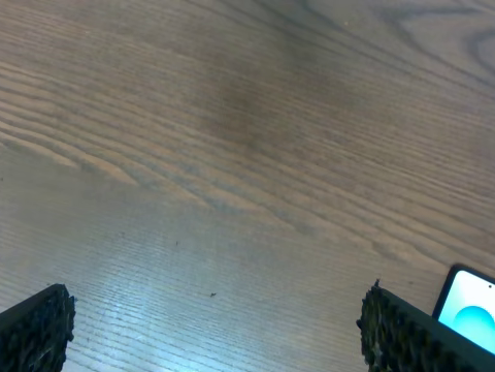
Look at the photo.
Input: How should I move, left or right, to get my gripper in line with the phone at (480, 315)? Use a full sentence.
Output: To bring the tool in line with the phone at (480, 315), nudge it right.
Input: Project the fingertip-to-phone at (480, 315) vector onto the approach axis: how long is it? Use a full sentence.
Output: The along-axis distance from the fingertips to the phone at (480, 315) works out to 164 millimeters.
